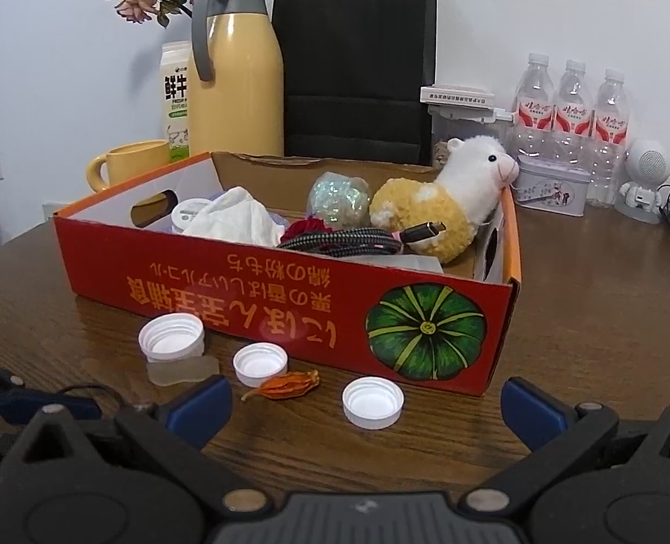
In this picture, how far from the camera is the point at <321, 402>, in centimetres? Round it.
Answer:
21 cm.
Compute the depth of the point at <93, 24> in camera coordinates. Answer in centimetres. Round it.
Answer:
It's about 80 cm away.
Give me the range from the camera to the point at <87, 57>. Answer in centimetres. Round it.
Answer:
85 cm.
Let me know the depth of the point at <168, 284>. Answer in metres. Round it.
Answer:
Maybe 0.25 m.
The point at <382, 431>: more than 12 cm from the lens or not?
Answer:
Yes.
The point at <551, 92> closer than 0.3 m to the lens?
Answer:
No.
